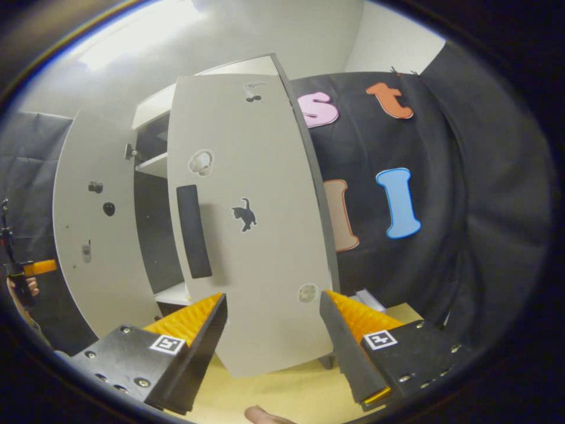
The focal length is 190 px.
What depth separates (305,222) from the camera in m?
0.329

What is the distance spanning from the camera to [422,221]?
2.156 ft

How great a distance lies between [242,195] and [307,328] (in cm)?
32.3

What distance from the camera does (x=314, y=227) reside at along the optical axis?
0.329 meters

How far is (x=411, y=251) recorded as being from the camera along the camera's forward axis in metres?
0.674

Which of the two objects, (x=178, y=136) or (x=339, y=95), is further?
(x=339, y=95)

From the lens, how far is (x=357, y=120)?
0.712 metres

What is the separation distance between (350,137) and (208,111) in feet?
2.051

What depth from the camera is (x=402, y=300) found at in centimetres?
67.9

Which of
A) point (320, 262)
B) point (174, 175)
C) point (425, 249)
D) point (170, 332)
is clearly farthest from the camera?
point (425, 249)

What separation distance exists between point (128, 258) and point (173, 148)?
0.343 meters

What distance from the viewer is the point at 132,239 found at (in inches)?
15.08

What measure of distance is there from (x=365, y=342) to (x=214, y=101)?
1.477 ft

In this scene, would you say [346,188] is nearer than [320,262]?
No

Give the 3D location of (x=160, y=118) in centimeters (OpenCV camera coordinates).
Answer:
(-38.4, -34.8, 43.5)

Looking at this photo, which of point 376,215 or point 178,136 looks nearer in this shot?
point 178,136

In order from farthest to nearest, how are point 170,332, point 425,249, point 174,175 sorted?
point 425,249, point 174,175, point 170,332

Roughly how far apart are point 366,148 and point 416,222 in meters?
0.422

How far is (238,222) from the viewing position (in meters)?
0.310

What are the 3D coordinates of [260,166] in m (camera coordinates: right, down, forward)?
(-0.039, -0.091, 0.326)

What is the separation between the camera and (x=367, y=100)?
0.690 meters

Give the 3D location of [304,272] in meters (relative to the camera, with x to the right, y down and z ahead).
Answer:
(0.041, 0.122, 0.320)

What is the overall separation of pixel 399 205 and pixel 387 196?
0.073 m
